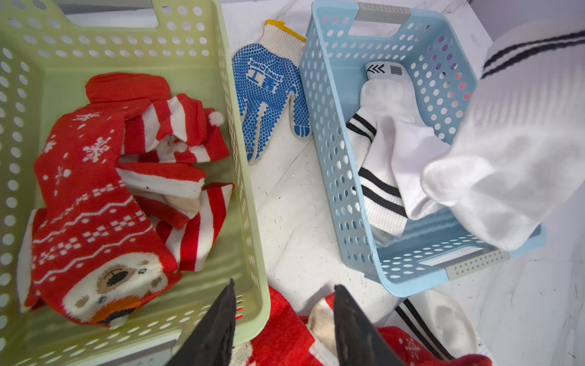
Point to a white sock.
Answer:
(506, 142)

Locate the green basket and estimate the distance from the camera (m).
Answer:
[240,159], 0.169 m

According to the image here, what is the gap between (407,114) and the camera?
0.309 metres

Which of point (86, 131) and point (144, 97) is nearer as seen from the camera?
point (86, 131)

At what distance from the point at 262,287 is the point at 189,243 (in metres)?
0.092

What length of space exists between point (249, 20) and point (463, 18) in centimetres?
47.3

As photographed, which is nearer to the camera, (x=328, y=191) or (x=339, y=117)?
(x=339, y=117)

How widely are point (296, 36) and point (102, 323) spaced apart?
383 millimetres

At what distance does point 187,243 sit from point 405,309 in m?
0.253

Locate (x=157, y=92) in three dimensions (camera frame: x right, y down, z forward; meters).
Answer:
(-0.154, -0.096, 0.243)

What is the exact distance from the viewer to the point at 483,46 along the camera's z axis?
0.434 metres

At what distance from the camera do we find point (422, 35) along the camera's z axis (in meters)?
0.302

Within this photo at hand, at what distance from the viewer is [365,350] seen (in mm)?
63

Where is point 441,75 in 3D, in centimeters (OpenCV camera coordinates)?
(22.3, -14.2, 29.7)

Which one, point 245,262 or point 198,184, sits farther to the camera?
point 245,262

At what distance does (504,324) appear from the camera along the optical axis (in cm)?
27.3

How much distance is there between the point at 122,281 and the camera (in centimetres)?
17.3

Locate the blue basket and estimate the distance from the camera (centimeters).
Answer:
[329,159], 24.1 centimeters

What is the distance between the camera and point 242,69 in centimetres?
27.8

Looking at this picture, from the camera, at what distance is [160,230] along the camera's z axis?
19.9 centimetres
